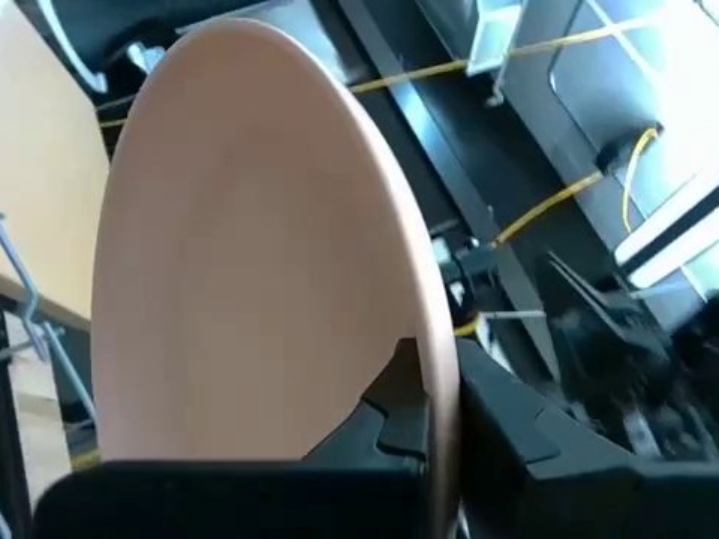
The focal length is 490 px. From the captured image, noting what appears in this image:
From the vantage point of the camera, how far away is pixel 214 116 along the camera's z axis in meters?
0.16

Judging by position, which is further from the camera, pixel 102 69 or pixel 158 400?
pixel 102 69

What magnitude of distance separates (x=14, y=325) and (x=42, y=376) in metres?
0.06

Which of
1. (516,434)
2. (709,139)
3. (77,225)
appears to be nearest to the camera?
(516,434)

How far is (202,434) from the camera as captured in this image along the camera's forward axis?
177 mm

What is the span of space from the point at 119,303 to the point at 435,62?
4.08 m

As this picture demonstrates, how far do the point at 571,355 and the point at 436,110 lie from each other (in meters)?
3.72

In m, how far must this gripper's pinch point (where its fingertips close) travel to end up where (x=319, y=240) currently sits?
0.05

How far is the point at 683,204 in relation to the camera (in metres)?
1.67

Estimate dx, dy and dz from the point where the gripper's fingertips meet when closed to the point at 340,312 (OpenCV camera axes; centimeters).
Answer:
(-2.1, -0.8, 2.9)

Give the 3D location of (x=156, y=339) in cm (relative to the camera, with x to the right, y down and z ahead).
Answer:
(-8.0, 2.8, 19.5)

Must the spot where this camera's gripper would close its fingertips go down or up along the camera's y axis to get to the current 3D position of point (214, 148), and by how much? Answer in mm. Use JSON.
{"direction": "up", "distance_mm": 61}

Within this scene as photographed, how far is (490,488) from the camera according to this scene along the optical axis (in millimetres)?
67

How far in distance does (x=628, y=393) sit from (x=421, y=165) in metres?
3.46

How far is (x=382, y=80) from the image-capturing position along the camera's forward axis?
12.280 feet

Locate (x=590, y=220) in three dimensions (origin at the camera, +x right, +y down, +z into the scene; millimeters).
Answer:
(1673, -352, 3413)

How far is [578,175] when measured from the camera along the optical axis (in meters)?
3.40

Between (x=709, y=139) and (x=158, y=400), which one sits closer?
(x=158, y=400)

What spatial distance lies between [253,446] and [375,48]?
161.20 inches

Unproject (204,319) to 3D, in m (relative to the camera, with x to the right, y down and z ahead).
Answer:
(-0.058, 0.019, 0.183)

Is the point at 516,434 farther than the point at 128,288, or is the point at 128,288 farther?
the point at 128,288

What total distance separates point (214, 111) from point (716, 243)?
1.99m

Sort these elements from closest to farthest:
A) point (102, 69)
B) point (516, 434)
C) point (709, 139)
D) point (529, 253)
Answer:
point (516, 434)
point (102, 69)
point (709, 139)
point (529, 253)

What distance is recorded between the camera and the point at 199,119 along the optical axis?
0.16 metres

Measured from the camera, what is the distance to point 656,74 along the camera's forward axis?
2479 millimetres

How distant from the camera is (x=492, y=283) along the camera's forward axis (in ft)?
3.07

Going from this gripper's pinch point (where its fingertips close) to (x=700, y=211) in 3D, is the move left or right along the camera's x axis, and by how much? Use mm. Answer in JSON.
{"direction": "right", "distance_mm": 1159}
